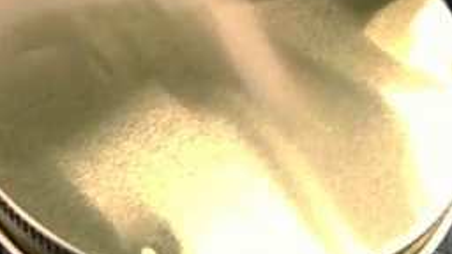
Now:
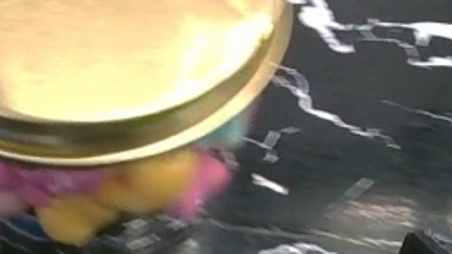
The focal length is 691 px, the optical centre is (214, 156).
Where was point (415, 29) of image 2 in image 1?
hidden
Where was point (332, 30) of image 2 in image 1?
hidden
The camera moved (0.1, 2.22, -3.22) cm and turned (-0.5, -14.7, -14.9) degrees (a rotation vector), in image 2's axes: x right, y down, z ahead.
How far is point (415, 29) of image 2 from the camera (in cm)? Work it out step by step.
In image 1: hidden, so can't triangulate
Estimated depth ≈ 22.1 cm
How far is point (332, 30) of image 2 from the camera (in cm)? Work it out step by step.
In image 1: hidden, so can't triangulate
Estimated depth ≈ 21.7 cm
